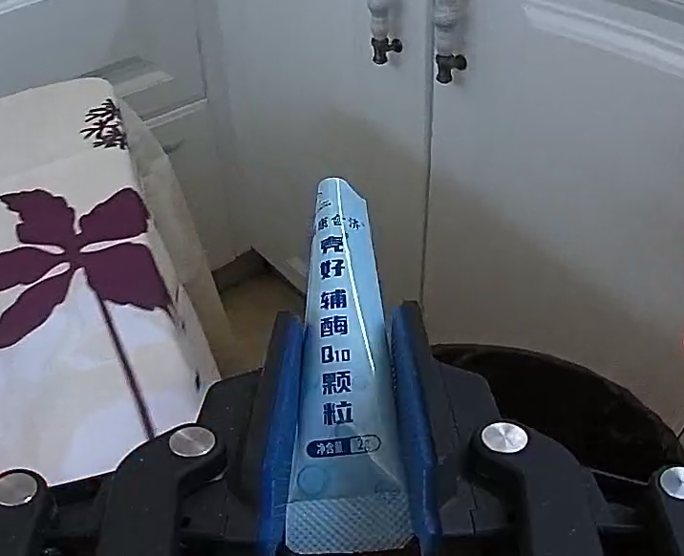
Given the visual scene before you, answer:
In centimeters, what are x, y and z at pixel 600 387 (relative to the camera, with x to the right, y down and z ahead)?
(18.0, 8.2, 38.1)

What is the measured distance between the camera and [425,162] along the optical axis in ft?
1.88

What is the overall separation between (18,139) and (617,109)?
0.41m

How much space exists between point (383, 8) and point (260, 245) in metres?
0.60

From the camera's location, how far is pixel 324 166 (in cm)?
72.3

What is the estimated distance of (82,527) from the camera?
2.72 inches

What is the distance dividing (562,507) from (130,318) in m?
0.18

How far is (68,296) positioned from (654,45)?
37.5 centimetres

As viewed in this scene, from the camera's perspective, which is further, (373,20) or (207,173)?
(207,173)

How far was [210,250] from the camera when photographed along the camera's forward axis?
98.8cm

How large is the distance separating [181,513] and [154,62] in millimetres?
773

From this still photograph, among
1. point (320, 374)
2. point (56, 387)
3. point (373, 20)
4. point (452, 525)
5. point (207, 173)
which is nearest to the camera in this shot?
point (452, 525)

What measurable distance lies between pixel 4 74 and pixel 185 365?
1.971 ft

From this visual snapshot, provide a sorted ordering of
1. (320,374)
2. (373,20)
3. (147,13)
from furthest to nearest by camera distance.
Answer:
(147,13)
(373,20)
(320,374)

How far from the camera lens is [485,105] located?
0.48 m

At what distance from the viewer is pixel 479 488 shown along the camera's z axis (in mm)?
76

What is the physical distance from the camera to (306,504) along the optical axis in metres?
0.09

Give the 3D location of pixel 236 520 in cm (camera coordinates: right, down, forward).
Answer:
(-1.4, 3.2, 7.2)

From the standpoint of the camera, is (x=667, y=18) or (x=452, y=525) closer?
(x=452, y=525)

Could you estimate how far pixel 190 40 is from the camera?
751 mm

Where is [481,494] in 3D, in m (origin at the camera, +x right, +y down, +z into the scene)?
(0.019, 0.030, 0.076)

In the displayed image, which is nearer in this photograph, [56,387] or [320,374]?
[320,374]

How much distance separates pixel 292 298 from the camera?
101.6 cm
